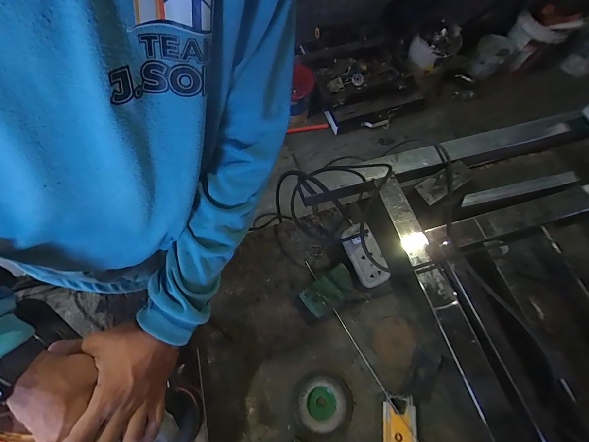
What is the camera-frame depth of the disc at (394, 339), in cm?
52.5
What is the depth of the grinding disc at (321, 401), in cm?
47.4
